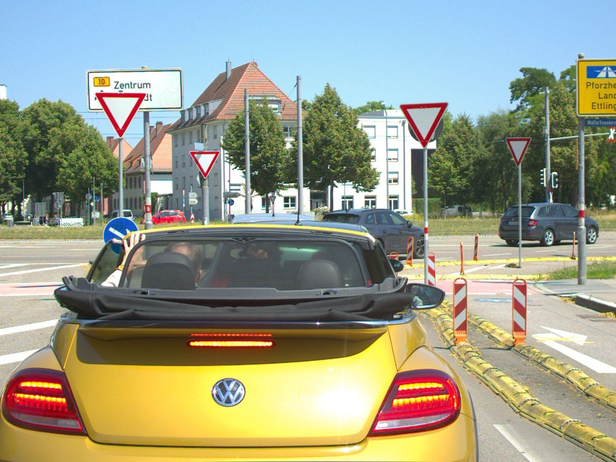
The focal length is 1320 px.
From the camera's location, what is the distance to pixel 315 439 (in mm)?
4357

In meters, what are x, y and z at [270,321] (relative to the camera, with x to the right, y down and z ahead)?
(-0.14, 0.33, 4.80)

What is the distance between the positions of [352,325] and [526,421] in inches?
198

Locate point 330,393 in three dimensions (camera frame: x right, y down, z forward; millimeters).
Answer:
(76, 549, 4482)

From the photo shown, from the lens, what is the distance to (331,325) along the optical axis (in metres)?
4.75

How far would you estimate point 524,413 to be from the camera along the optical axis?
999cm

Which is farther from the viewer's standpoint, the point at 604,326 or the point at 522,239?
the point at 522,239

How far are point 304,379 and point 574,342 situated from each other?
11525 millimetres

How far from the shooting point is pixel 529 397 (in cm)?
1032

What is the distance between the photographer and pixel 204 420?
4.37 m

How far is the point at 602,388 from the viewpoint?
10699 mm

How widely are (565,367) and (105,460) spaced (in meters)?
8.67

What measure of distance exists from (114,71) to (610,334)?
12478 millimetres

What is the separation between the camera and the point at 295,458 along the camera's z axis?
4.32 meters

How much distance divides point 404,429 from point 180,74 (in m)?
21.5

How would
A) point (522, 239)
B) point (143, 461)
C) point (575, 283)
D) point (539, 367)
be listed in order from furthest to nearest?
point (522, 239) → point (575, 283) → point (539, 367) → point (143, 461)

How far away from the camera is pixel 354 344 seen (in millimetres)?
4535

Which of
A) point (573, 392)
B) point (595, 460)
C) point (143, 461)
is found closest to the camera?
point (143, 461)

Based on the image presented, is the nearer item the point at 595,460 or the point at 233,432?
the point at 233,432

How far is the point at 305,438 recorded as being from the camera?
169 inches

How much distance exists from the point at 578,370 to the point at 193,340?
27.0 ft

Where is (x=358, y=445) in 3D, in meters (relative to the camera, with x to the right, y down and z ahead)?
(0.17, 0.70, 4.34)

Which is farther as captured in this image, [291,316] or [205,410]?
[291,316]
